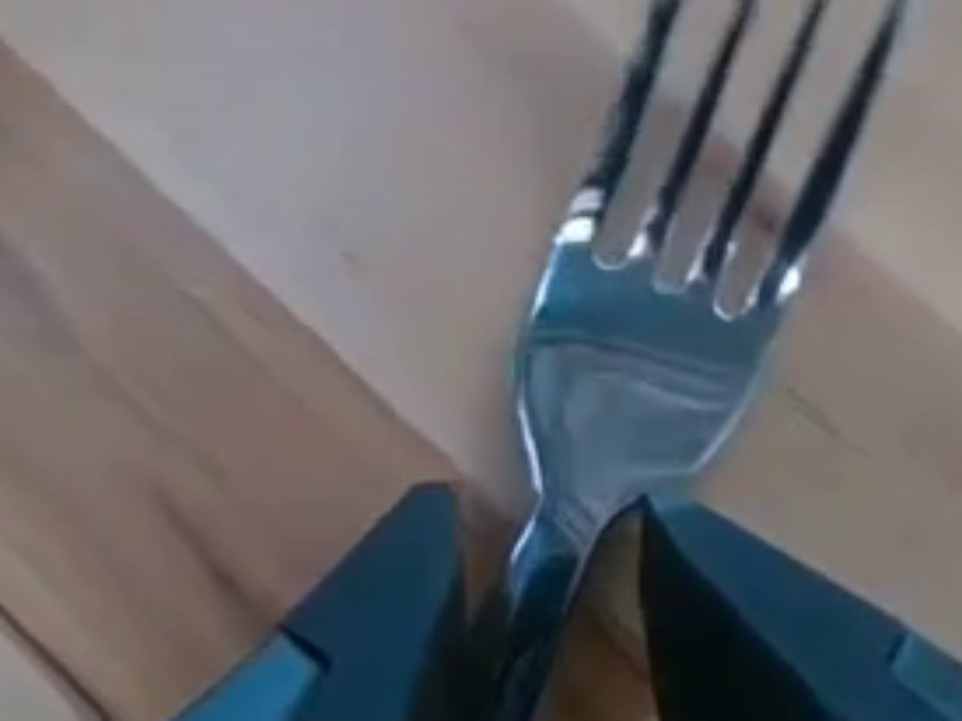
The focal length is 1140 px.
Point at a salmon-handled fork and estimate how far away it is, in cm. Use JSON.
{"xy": [641, 351], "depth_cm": 10.7}
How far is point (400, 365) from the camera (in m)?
0.11
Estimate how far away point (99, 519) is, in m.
0.11
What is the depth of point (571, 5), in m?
0.11
